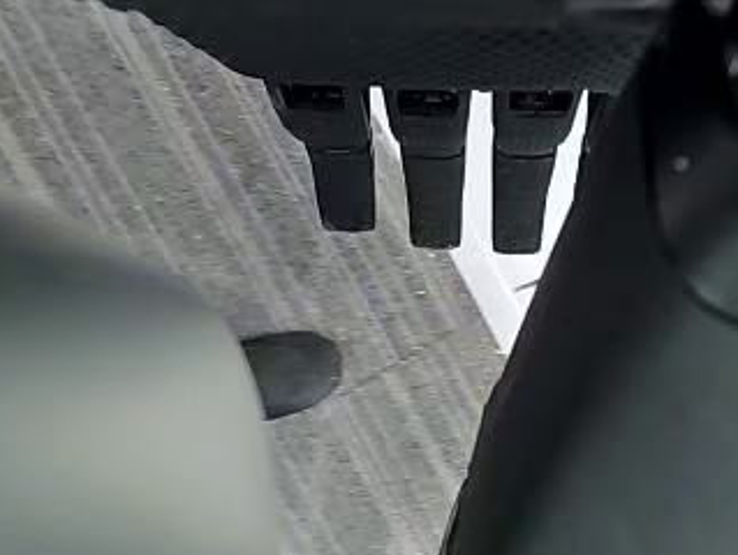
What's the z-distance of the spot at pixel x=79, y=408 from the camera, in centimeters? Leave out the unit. 9.9
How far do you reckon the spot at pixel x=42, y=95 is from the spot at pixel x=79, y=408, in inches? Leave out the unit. 22.9
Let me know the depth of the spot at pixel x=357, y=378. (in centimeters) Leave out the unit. 60.8
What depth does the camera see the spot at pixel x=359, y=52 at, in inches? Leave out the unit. 3.0
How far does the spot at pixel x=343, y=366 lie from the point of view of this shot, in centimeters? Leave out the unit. 60.8
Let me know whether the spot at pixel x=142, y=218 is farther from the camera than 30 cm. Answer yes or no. Yes.
